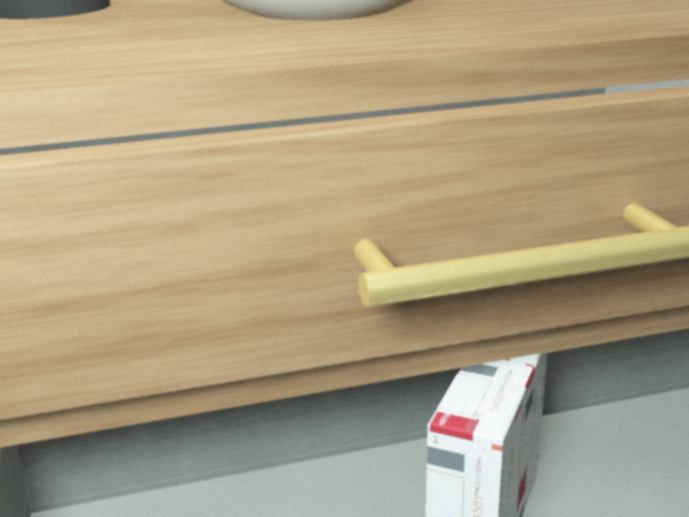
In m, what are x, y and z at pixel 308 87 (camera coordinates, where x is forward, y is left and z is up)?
(0.302, 0.012, 0.057)

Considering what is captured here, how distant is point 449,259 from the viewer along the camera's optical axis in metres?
0.330

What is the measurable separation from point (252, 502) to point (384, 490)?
2.49 inches

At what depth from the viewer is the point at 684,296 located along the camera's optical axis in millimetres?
370

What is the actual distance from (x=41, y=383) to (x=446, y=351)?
0.505 feet

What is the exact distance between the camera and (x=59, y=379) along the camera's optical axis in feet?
0.999

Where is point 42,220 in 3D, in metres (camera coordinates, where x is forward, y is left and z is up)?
(0.282, 0.094, 0.012)

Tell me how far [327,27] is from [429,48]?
2.38 inches

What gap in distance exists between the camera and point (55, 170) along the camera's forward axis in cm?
27.7

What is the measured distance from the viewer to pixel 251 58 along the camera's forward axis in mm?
314

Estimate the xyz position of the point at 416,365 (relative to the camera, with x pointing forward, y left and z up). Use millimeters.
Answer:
(360, -29, -42)

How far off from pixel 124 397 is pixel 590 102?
0.637 ft

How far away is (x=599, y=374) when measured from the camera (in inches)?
19.32

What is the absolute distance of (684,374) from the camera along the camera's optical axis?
1.669ft

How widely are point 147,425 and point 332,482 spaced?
94 millimetres

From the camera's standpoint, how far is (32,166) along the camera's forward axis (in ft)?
0.900

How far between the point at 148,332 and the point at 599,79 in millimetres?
185

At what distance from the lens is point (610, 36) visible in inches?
13.24
